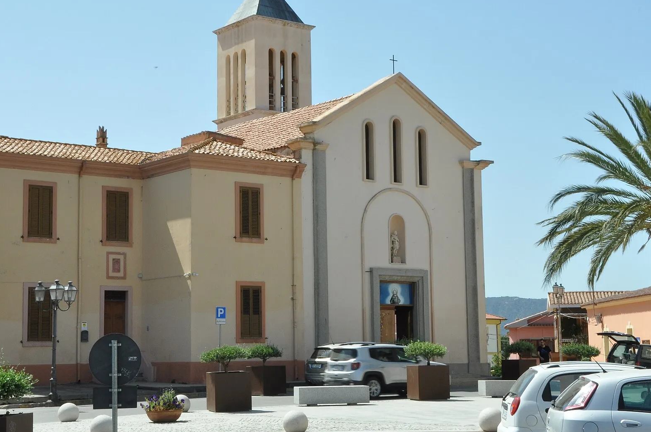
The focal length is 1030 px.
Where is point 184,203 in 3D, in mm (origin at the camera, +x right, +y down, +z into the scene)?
(-4402, -383, 32035)

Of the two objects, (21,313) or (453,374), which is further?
(453,374)

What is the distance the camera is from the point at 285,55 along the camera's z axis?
48.3 meters

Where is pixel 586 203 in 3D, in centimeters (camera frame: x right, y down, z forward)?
(659, -32, 2611)

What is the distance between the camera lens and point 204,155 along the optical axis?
31958 millimetres

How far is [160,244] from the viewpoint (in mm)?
32950

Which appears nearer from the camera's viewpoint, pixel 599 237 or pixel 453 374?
pixel 599 237

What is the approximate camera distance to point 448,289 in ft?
124

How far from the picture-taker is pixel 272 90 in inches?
1885

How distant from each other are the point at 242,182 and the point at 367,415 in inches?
507

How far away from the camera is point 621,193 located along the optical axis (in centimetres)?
2574

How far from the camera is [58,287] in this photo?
26.5 metres

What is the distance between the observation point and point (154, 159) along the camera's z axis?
3319cm

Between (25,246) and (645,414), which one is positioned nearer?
(645,414)

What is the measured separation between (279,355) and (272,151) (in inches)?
308

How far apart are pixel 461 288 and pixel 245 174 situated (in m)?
9.92

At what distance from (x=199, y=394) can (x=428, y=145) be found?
1378 centimetres

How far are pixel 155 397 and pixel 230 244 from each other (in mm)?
12295

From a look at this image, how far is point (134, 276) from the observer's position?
110ft

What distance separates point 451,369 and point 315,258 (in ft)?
23.4

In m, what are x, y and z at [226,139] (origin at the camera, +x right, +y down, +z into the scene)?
(-3.54, -2.71, 36.64)

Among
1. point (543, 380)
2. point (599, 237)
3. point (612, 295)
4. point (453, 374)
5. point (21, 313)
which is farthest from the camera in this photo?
point (612, 295)

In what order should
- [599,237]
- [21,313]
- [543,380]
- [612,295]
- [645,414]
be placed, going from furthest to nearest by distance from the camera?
[612,295] > [21,313] > [599,237] > [543,380] > [645,414]
